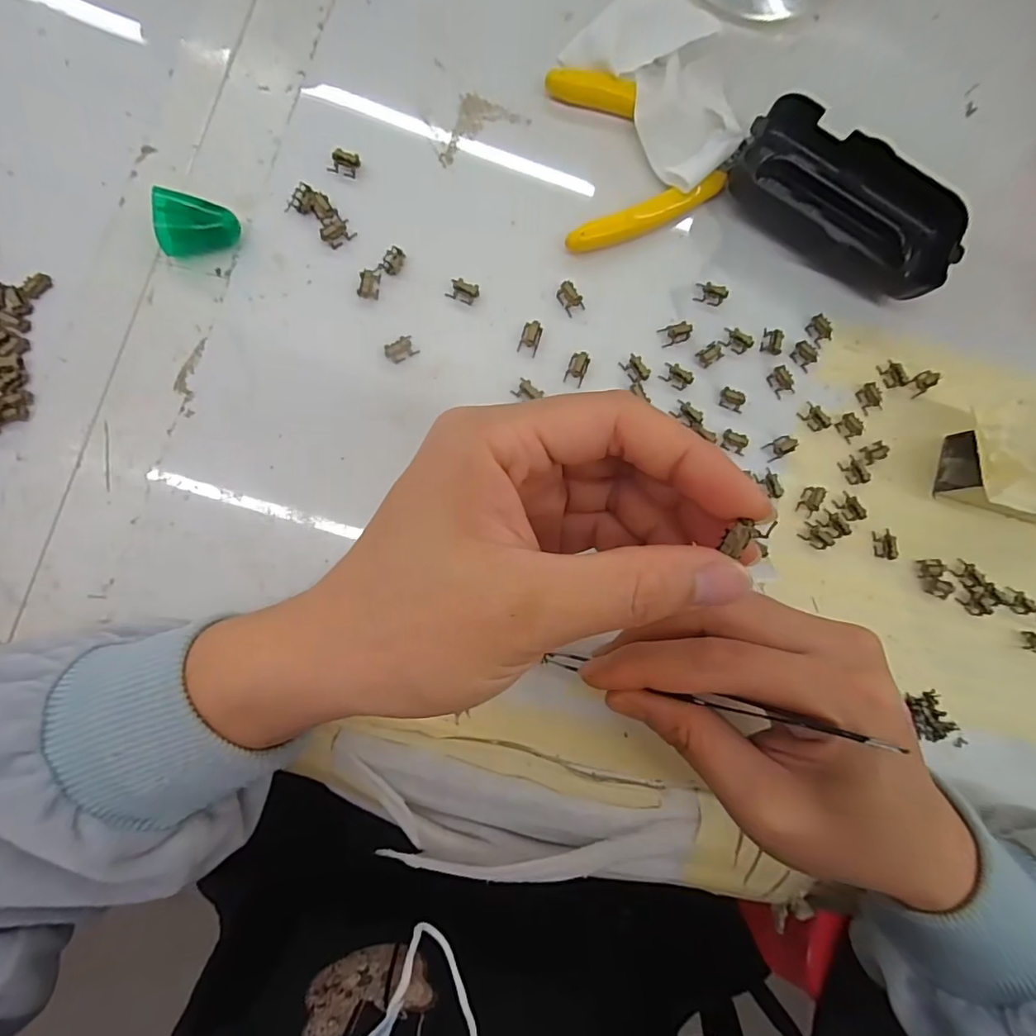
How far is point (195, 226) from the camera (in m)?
0.216
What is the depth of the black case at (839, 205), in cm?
25.7
